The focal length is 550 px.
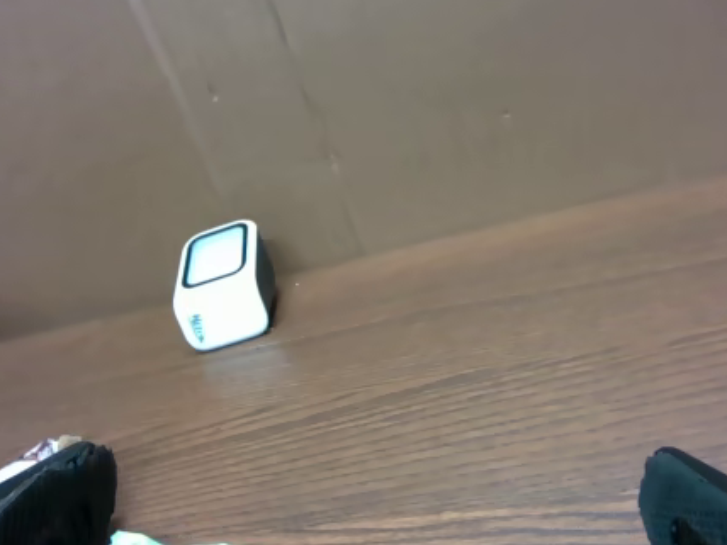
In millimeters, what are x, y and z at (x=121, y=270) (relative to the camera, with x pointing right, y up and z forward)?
(-322, 2, 743)

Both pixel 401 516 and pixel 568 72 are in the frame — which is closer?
pixel 401 516

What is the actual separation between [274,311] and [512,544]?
38.6 cm

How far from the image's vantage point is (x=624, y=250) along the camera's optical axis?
0.479 metres

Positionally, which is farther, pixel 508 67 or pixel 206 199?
pixel 206 199

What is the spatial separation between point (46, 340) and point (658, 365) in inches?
29.53

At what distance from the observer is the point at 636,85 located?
1.704 feet

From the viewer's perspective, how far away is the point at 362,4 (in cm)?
53.1

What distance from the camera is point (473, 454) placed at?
33.3cm

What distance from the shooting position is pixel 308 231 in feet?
2.177

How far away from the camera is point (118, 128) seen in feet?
2.106

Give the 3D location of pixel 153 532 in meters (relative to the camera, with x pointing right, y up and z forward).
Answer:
(-0.138, -0.172, 0.366)

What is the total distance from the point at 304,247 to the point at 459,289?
231 mm

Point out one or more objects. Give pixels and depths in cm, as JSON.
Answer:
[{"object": "scanner", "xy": [223, 286], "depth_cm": 54.7}, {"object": "cardboard wall", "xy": [522, 89], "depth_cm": 54.1}]

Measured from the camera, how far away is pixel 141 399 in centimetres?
53.0

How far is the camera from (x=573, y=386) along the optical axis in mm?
356

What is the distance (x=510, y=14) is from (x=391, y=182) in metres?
0.206

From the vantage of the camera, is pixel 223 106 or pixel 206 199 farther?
pixel 206 199
